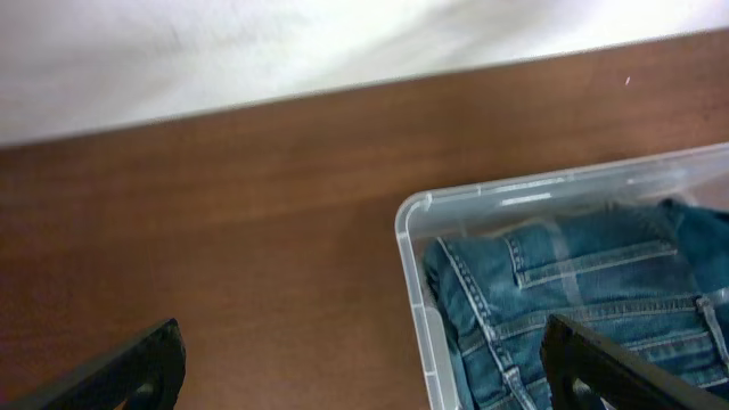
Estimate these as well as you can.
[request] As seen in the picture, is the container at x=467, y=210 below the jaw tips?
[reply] No.
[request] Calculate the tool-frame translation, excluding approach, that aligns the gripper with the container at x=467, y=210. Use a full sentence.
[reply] To center the container at x=467, y=210 on the tool axis, the gripper moves 0.097 m to the right and 0.085 m down.
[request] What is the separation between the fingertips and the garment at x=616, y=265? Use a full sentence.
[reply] Measured from the fingertips, the garment at x=616, y=265 is 0.322 m away.
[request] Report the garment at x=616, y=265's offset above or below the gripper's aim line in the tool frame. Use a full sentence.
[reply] In the gripper's own frame, the vertical correction needed to align with the garment at x=616, y=265 is 0.118 m down.
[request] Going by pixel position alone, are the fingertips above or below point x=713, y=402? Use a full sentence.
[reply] In the photo, the fingertips are above point x=713, y=402.
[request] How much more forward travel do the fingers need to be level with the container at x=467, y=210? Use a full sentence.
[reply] Measured along the approach axis, the fingertips are short of the container at x=467, y=210 by 0.241 m.
